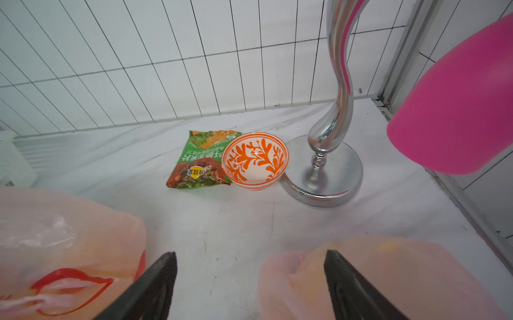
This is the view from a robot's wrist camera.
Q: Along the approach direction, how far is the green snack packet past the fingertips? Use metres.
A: 0.233 m
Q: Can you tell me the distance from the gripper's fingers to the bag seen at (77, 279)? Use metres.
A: 0.207 m
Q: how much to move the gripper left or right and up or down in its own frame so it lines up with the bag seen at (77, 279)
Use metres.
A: 0.176 m left, 0.096 m down
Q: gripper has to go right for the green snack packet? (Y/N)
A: N
